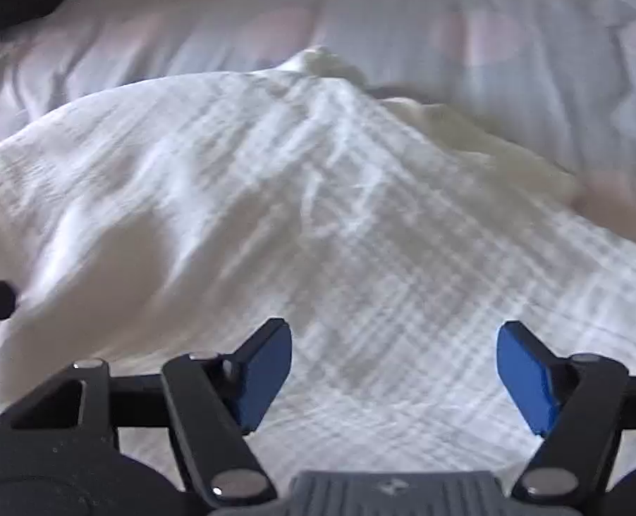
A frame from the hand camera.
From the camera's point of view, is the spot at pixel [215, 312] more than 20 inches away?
no
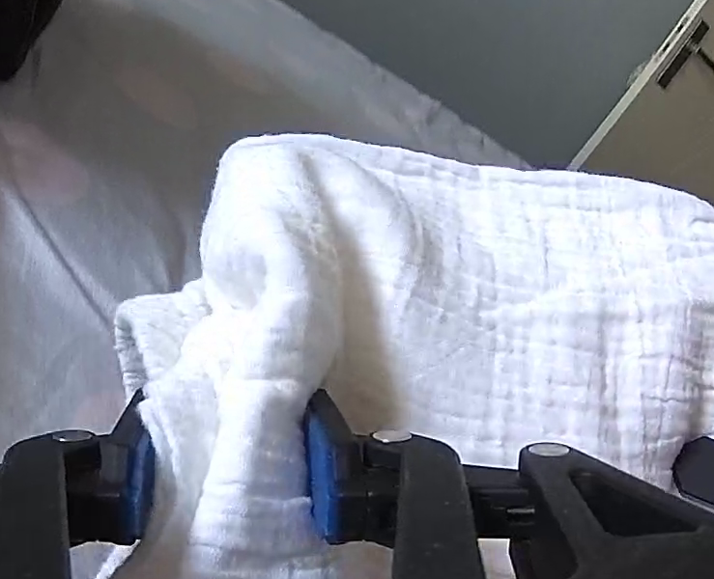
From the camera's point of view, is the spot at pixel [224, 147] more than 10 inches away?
yes
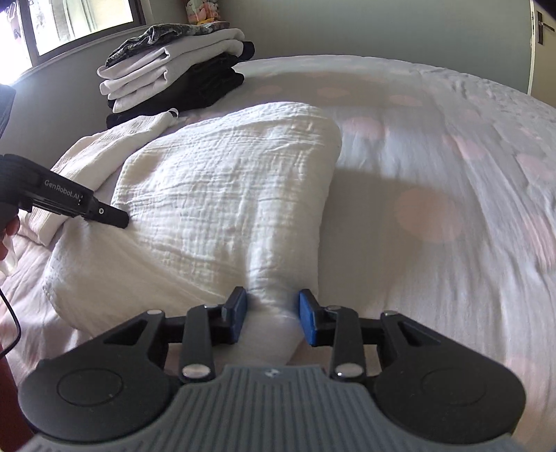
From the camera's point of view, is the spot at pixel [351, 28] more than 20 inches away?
yes
